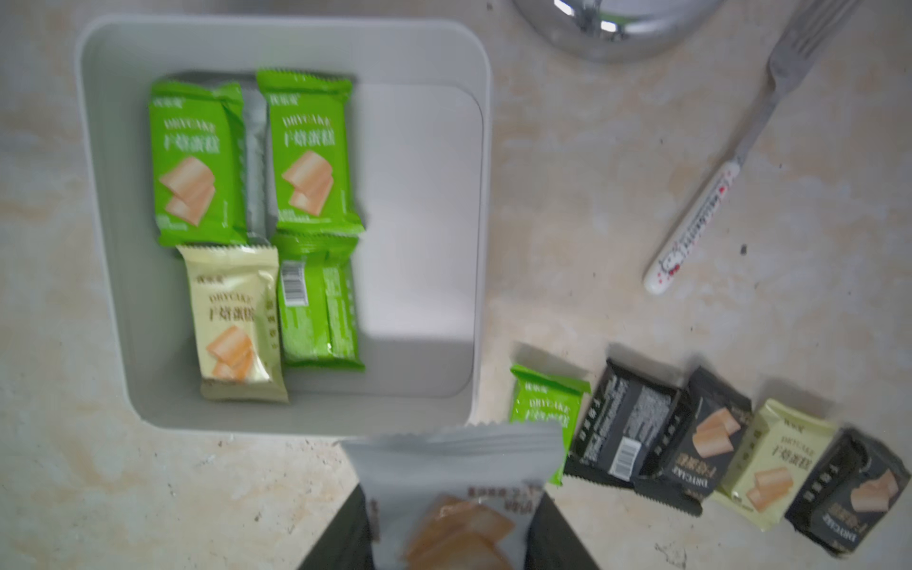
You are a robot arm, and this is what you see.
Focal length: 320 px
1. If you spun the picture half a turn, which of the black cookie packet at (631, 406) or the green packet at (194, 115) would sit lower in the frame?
the green packet
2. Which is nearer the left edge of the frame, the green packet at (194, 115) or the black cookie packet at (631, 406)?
the green packet
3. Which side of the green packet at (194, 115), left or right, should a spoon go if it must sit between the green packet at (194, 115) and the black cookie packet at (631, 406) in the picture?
right
